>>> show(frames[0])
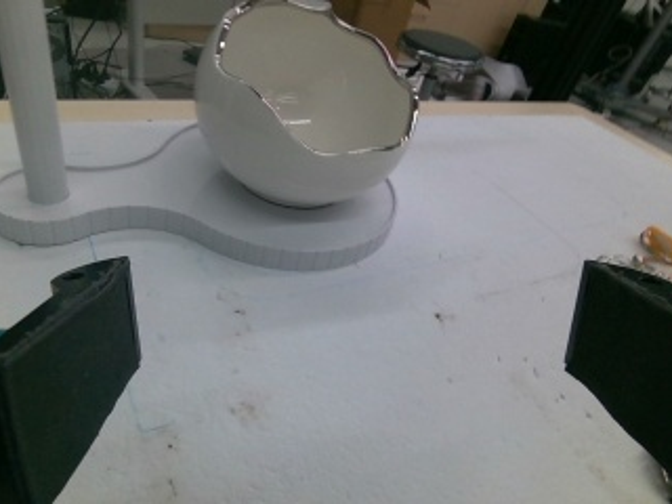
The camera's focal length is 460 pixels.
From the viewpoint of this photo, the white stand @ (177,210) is 26 cm away.
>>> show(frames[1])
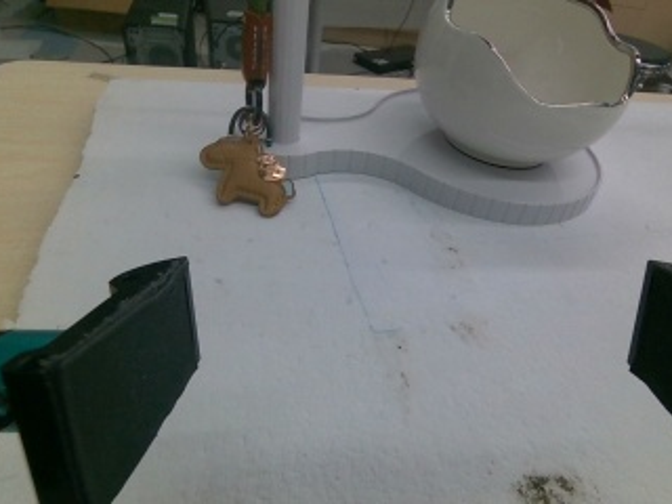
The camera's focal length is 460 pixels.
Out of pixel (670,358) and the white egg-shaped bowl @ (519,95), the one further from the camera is the white egg-shaped bowl @ (519,95).
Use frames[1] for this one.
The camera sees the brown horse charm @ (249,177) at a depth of 25 cm.
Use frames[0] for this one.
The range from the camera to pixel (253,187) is 27 cm.
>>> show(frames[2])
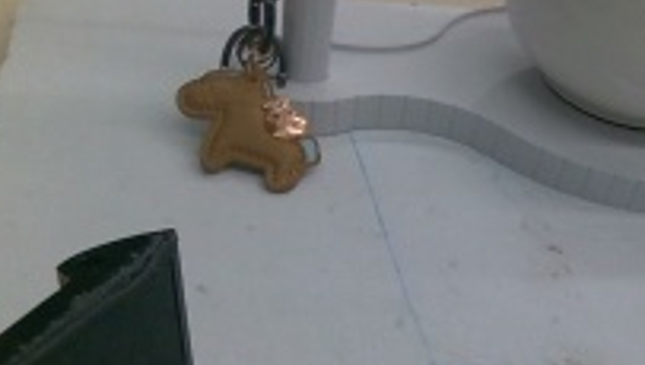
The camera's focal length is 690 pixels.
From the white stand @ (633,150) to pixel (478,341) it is 13 cm.
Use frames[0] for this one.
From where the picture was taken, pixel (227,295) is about 24 cm away.
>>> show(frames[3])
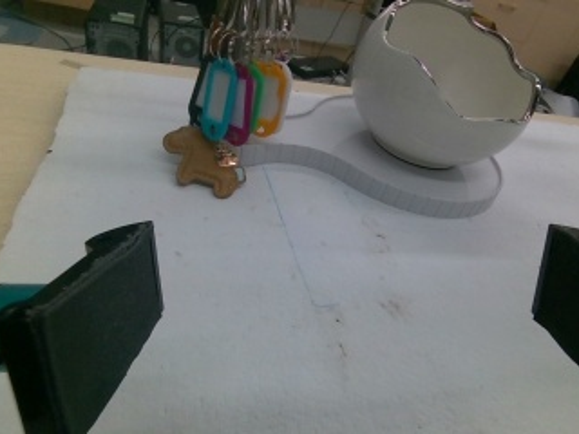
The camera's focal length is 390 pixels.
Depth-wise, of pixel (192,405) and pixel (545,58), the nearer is pixel (192,405).
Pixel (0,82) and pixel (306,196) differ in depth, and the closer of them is pixel (306,196).
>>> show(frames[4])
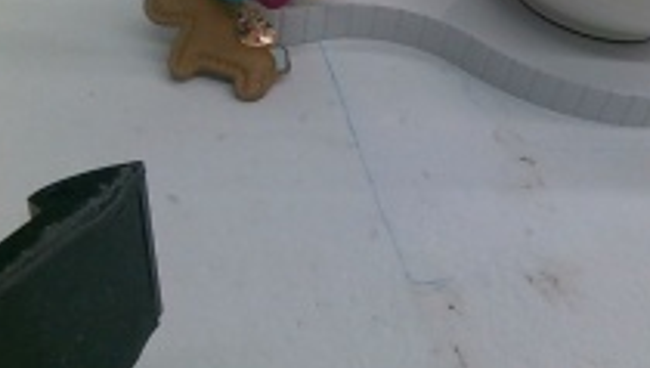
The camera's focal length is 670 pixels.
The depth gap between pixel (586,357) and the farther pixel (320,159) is 4 cm.
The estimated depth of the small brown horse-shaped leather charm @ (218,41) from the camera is 24 cm.
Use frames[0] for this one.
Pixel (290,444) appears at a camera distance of 19 cm.
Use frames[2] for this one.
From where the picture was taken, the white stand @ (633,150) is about 27 cm away.
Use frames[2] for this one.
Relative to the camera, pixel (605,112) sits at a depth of 28 cm.
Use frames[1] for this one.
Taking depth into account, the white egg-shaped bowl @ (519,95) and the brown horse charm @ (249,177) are 15 cm apart.
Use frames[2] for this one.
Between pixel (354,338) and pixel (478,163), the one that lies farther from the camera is pixel (478,163).
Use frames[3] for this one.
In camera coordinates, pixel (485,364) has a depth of 19 cm.
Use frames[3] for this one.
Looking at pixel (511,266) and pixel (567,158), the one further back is pixel (567,158).
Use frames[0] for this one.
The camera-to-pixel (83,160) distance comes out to 28 cm.
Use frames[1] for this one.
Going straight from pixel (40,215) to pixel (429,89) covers 23 cm.
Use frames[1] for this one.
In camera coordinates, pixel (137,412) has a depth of 7 cm.
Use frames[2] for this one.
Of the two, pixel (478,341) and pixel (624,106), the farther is pixel (624,106).
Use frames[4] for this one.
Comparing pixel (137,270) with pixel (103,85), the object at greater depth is pixel (103,85).
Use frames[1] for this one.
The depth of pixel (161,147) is 29 cm.
